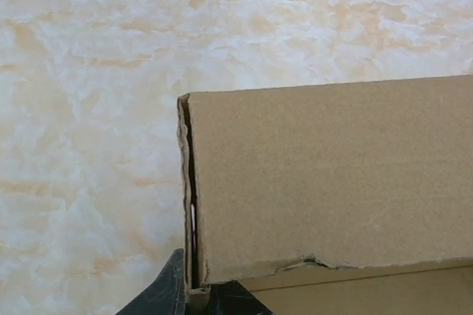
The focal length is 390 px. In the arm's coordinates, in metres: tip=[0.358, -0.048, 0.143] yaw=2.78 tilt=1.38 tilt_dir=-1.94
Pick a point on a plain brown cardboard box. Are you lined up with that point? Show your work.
Plain brown cardboard box: at (351, 173)
Going straight down, the gripper lands at: (199, 259)
Gap right in the picture: about 0.037 m
Gap up in the picture: about -0.001 m
Picture right, in the arm's axes = (cos(yaw), sin(yaw)) = (cos(2.78), sin(2.78)) = (-0.935, 0.354)
Picture up, in the arm's axes = (-sin(yaw), cos(yaw)) = (-0.354, -0.935)
Move = gap right * picture right + gap up * picture up = 0.037 * (-0.935, 0.354) + (-0.001) * (-0.354, -0.935) = (-0.034, 0.014) m
Goal = tip + move = (0.358, -0.048) + (-0.034, 0.014) = (0.324, -0.034) m
Distance to move = sqrt((-0.034)^2 + 0.014^2) = 0.037 m
Lined up (within 0.02 m)? 0.037 >= 0.02, so no
